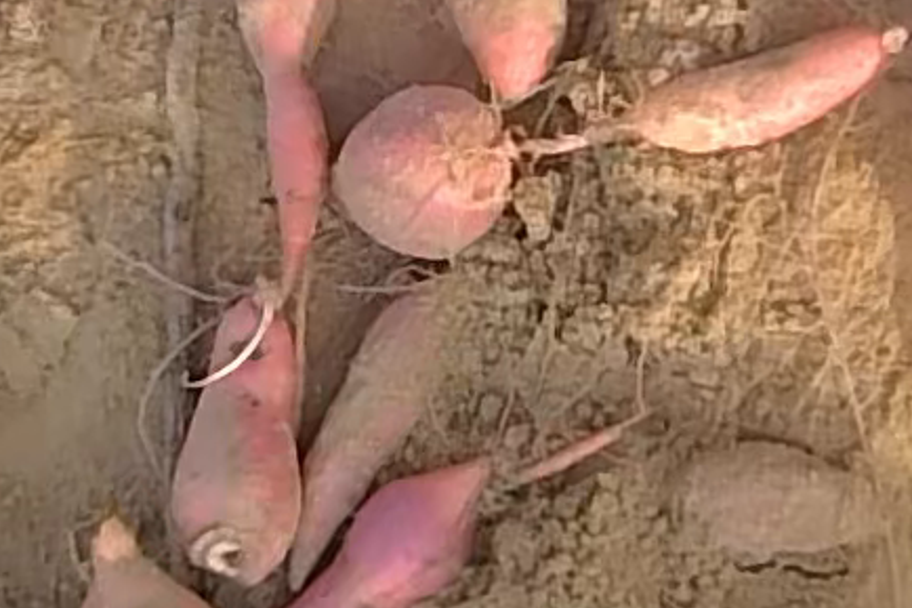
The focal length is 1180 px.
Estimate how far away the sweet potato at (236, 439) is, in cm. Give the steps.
Edge pixels: (285, 312), (211, 574)
Physical span ≈ 10.4 cm
Apparent span = √((285 − 211)² + (574 − 312)²) = 272 px
Distance from the camera = focal length × physical span ÷ apparent span = 1180 × 10.4 ÷ 272 = 45.1 cm
